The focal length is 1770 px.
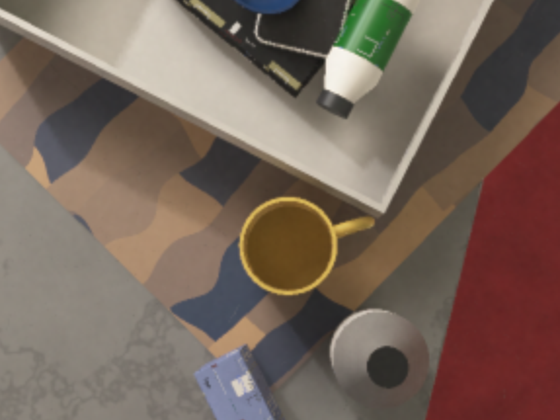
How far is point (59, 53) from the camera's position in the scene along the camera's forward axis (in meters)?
1.576

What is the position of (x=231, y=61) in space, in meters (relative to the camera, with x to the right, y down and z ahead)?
(-0.044, -0.133, 1.589)

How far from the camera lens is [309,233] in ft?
5.187

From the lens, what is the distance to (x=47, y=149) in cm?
159.1

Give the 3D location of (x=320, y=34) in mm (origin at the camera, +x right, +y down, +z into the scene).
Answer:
(35, -150, 1514)

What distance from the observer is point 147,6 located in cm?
159.2

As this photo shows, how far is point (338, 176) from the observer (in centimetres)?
158.4

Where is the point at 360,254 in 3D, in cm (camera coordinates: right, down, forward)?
(7.2, 4.0, 158.4)

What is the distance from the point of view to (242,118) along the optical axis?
158.7 centimetres

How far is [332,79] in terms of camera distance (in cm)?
148.5

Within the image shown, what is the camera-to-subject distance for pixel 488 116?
158.7 cm

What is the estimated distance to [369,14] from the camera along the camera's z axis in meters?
1.479
